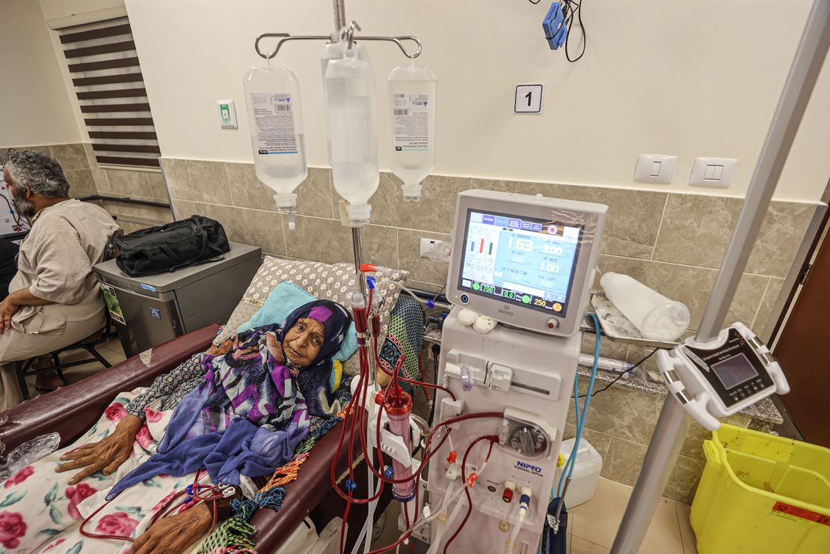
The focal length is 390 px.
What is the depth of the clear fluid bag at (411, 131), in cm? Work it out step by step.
Edge pixels: (411, 64), (411, 200)
True size ≈ 33.4 cm
Size in the image = 200 - 64 = 136 px
Distance = focal length · true size / size in the image = 390 · 33.4 / 136 = 95.8 cm
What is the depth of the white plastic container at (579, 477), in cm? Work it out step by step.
Edge pixels: (582, 437), (568, 509)
True size ≈ 29.6 cm
Size in the image = √((582 - 568)² + (509 - 437)²) = 73 px
Distance = focal length · true size / size in the image = 390 · 29.6 / 73 = 158.1 cm
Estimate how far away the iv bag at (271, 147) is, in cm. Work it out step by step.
Edge pixels: (272, 66), (291, 229)
True size ≈ 39.0 cm
Size in the image = √((291 - 272)² + (229 - 66)²) = 164 px
Distance = focal length · true size / size in the image = 390 · 39.0 / 164 = 92.7 cm
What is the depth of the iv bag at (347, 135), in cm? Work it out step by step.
Edge pixels: (345, 45), (356, 226)
True size ≈ 36.9 cm
Size in the image = √((356 - 345)² + (226 - 45)²) = 181 px
Distance = focal length · true size / size in the image = 390 · 36.9 / 181 = 79.5 cm
